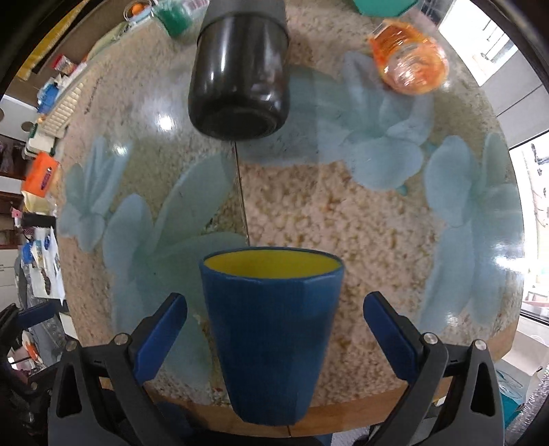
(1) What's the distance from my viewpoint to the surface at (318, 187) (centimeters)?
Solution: Approximately 14.7 centimeters.
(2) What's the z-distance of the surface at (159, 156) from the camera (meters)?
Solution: Approximately 0.165 meters.
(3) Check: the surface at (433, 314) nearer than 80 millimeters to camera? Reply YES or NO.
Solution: NO.
